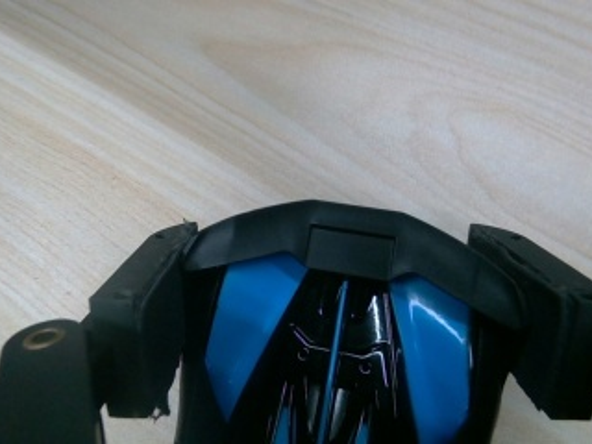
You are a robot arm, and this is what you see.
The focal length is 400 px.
Prompt: i need the depth for the surface at (289,37)
Response: About 0.140 metres.

Prompt: What is the distance between the camera and the spot seen at (341,352)?
Response: Estimated at 0.077 metres.

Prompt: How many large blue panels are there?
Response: Two large blue panels.

Prompt: Please report the distance between the lens and the surface at (389,28).
Response: 0.137 metres or so.

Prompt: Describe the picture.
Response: A shiny black and blue plastic object with a dark arched edge sits between two black gripper fingers, over a pale wood-grain surface.

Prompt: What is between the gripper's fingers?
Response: A glossy black and blue plastic object with a dark arched edge is between the fingers.

